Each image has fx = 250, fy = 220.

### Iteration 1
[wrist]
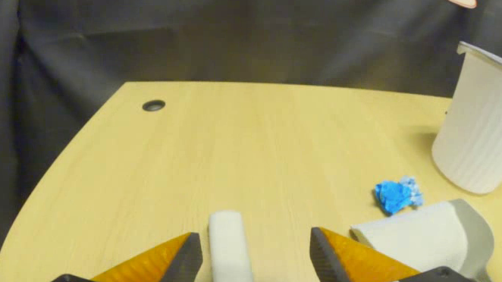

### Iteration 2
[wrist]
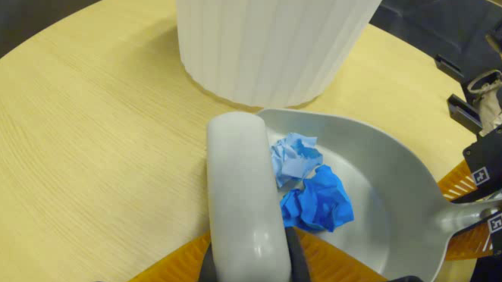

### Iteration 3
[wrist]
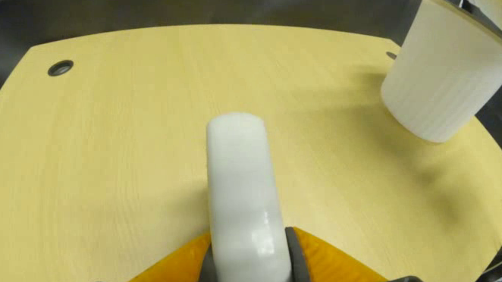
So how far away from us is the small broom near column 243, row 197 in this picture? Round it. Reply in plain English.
The small broom near column 243, row 197 has a depth from the camera of 13 centimeters.

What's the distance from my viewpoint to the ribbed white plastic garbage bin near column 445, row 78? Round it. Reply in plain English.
Measured from the camera, the ribbed white plastic garbage bin near column 445, row 78 is 31 centimeters away.

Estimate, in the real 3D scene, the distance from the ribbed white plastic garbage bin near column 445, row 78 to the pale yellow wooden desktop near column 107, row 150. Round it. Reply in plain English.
The real-world distance between the ribbed white plastic garbage bin near column 445, row 78 and the pale yellow wooden desktop near column 107, row 150 is approximately 55 centimeters.

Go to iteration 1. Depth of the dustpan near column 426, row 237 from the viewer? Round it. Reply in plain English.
The camera's distance to the dustpan near column 426, row 237 comes out to 23 centimeters.

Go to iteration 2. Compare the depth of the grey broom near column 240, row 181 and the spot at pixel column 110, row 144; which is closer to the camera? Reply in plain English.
For the grey broom near column 240, row 181 versus the spot at pixel column 110, row 144, closer to the camera is the grey broom near column 240, row 181.

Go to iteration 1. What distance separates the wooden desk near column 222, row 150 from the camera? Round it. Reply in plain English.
The camera sees the wooden desk near column 222, row 150 at a depth of 41 centimeters.

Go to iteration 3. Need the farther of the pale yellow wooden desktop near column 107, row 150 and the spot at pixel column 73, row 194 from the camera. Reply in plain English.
Of the two, the pale yellow wooden desktop near column 107, row 150 and the spot at pixel column 73, row 194, the farther is the pale yellow wooden desktop near column 107, row 150.

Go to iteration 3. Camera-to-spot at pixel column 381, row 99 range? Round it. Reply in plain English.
The spot at pixel column 381, row 99 sits 47 centimeters from the camera.

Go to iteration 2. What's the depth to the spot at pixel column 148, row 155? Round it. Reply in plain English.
Seen from the camera, the spot at pixel column 148, row 155 lies at a depth of 23 centimeters.

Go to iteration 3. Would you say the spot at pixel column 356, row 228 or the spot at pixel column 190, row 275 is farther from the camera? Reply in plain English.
Of the spot at pixel column 356, row 228 and the spot at pixel column 190, row 275, the one sitting further away is the spot at pixel column 356, row 228.

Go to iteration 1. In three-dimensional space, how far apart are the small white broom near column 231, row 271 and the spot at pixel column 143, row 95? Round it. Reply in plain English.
The 3D distance between the small white broom near column 231, row 271 and the spot at pixel column 143, row 95 comes to 52 centimeters.

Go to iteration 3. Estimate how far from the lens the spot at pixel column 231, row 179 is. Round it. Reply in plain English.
The camera depth at the spot at pixel column 231, row 179 is 13 centimeters.

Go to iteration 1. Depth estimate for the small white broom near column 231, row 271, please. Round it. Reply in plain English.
The small white broom near column 231, row 271 sits 20 centimeters from the camera.

